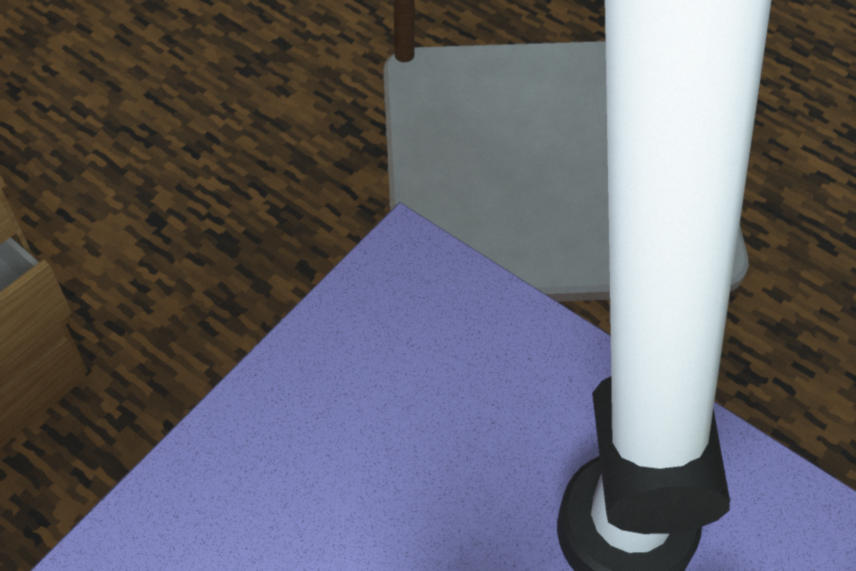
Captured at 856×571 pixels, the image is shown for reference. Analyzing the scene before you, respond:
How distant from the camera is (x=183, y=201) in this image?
204.7 centimetres

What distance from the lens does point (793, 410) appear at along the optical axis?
1.835 metres

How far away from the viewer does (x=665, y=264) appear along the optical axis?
1.558 feet

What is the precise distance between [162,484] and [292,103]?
1.452m

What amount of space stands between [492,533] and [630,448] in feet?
0.614

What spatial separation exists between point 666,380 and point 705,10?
23.9 centimetres

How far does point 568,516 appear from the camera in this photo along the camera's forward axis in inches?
30.03

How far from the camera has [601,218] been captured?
1.465 metres

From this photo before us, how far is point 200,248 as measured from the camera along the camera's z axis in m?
1.992

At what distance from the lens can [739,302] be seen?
6.384 ft

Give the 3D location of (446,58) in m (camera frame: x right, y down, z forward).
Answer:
(0.025, -0.315, 1.614)

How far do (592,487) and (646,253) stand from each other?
0.336 m

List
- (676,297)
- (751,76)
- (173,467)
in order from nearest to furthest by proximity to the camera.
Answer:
(751,76)
(676,297)
(173,467)

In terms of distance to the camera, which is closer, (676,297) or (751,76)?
(751,76)

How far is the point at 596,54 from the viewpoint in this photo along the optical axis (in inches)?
63.83

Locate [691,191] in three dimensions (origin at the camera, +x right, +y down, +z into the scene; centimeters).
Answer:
(9.8, -3.5, 43.3)

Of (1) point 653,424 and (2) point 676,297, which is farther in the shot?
(1) point 653,424

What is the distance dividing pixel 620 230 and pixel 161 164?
5.645 feet

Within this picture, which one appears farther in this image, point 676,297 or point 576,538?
point 576,538

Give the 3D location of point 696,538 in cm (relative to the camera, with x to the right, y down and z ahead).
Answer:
(17.5, 16.5, 75.7)

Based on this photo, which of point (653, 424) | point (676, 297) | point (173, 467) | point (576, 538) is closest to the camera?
point (676, 297)

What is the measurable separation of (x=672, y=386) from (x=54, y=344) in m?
1.355

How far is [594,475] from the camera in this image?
77.9 centimetres
